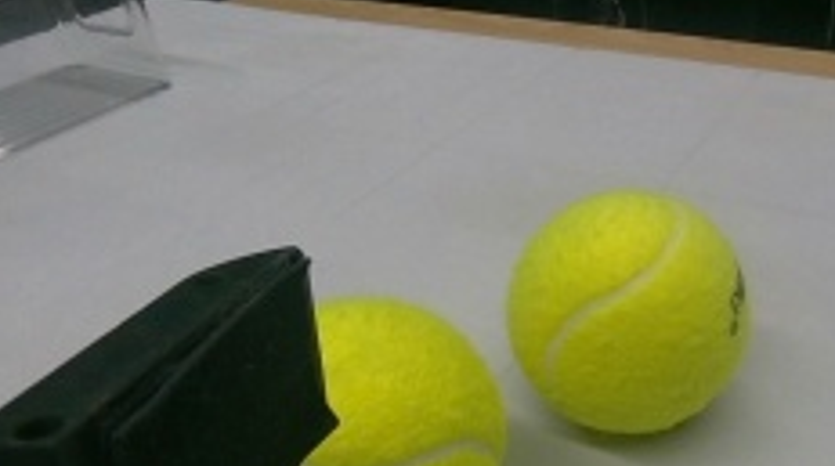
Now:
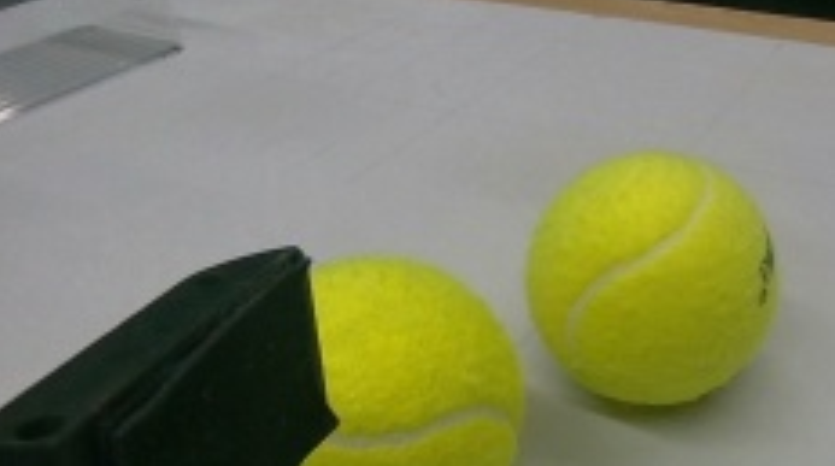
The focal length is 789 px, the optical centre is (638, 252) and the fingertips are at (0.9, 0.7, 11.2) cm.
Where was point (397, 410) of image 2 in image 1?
[382, 446]
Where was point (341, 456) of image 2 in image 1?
out of view
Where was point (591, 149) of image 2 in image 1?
[572, 182]
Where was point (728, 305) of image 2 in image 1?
[700, 337]
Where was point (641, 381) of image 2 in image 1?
[618, 411]
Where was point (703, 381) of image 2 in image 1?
[678, 410]
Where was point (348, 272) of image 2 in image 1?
[335, 314]
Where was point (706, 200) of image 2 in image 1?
[678, 237]
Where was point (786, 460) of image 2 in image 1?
out of view
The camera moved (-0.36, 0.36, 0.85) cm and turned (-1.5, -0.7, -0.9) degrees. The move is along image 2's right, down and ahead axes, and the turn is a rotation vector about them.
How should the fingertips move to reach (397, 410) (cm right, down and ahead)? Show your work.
Same point in image 1: (382, 446)
Lens distortion: small
Without the rotation = (382, 446) rotated by (1.5, 0.7, 0.9) degrees = (391, 420)
Disparity in y = 420 - 410 = 10 px
Pixels from centre = 420 - 252 = 168 px
Depth = (focal length · move down - pixels from centre · move ahead) / disparity = (789 · 0.36 - 168 · 0.85) / 10 = (284.04 - 142.8) / 10 = 141.24 / 10 = 14.1 cm
Right of the camera = (x - centre x) · depth / focal length = (397 - 638) · 14.1 / 789 = -4.3 cm
Down from the camera = (y - centre y) · depth / focal length = (410 - 252) · 14.1 / 789 = 2.8 cm
Offset = (right, down, depth) - fingertips = (-4.3, 2.8, 14.1) - (0.9, 0.7, 11.2) = (-5.2, 2.1, 2.9) cm
Would closing now pinch that exact spot? no
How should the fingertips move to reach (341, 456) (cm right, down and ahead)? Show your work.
Same point in image 1: out of view, so can't triangulate
Depth by eye ≈ 14.2 cm
Right of the camera = (x - centre x) · depth / focal length = (341 - 638) · 14.2 / 789 = -5.3 cm
Down from the camera = (y - centre y) · depth / focal length = (456 - 252) · 14.2 / 789 = 3.7 cm
Offset = (right, down, depth) - fingertips = (-5.3, 3.7, 14.2) - (0.9, 0.7, 11.2) = (-6.2, 3.0, 3.0) cm
Would closing now pinch that exact spot? no
